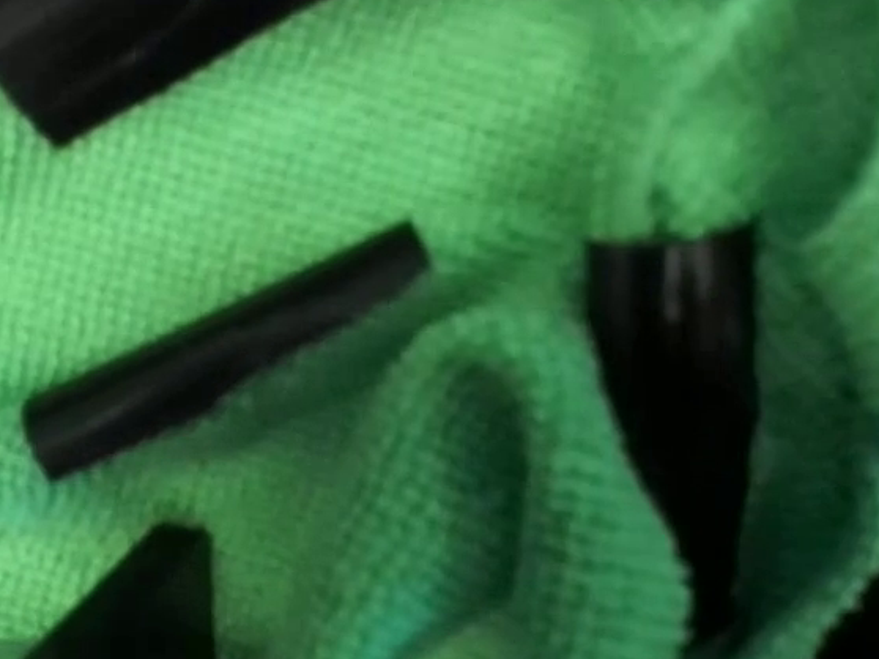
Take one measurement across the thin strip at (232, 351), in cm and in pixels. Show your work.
Actual size ≈ 5.5 cm
Edge pixels: (32, 447), (429, 259)
Apparent size = √((429 − 32)² + (447 − 259)²) = 439 px
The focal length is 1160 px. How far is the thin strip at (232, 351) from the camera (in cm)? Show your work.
Depth = focal length × actual size / apparent size = 1160 × 5.5 / 439 = 14.5 cm
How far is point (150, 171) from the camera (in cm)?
14.5
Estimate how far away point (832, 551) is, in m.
0.12
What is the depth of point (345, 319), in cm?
13.9
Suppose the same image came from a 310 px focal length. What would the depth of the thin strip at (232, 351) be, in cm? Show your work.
Depth = focal length × actual size / apparent size = 310 × 5.5 / 439 = 3.9 cm
